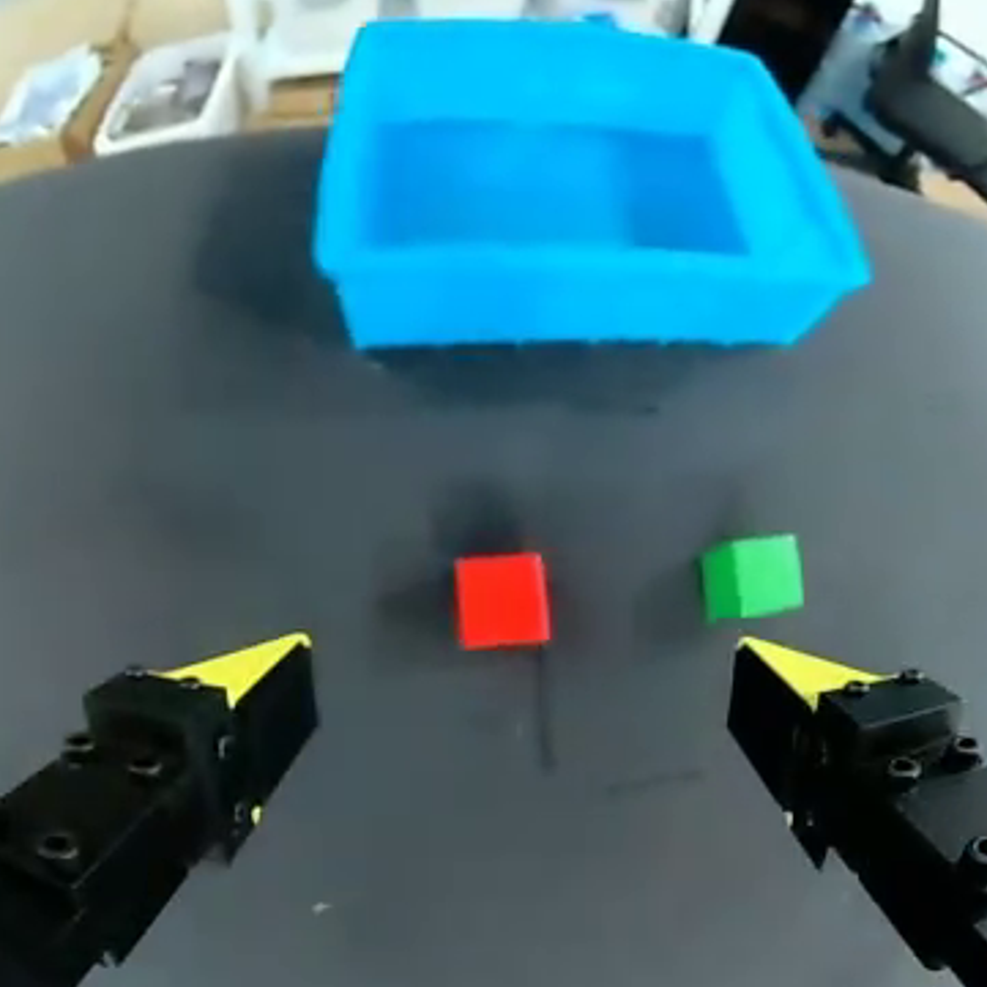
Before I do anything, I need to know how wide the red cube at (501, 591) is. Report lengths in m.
Around 0.030 m, I'd say.

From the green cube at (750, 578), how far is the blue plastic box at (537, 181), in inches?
My estimate is 8.9 in.

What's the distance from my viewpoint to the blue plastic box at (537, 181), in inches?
11.6 in, roughly.

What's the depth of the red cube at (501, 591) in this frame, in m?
Around 0.194 m.

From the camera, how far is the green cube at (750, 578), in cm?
Around 20.7 cm.

